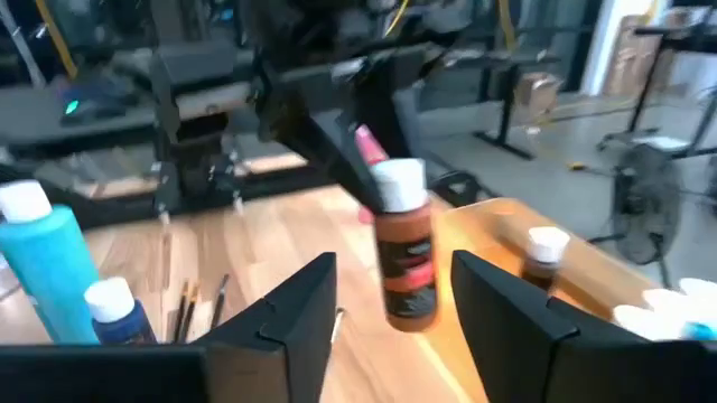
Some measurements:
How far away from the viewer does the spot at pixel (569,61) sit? 4.29 m
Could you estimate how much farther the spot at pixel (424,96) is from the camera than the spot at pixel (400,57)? 3.73 m
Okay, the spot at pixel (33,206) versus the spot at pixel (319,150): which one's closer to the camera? The spot at pixel (319,150)
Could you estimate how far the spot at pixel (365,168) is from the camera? 0.19 m
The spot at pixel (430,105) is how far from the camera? 4.03 m
